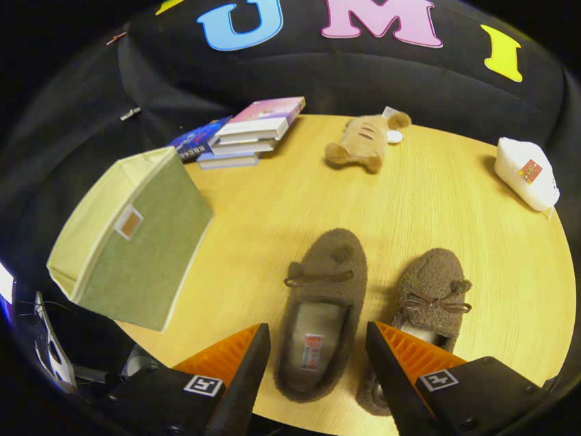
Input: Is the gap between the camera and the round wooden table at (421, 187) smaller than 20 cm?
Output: no
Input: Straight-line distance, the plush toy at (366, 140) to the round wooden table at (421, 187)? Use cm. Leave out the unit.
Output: 15.2
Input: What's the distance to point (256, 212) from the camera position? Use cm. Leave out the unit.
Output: 40.0
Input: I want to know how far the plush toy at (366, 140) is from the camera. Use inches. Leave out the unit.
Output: 15.9
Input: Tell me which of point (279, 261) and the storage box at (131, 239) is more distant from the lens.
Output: point (279, 261)
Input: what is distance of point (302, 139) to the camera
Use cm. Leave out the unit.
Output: 56.0
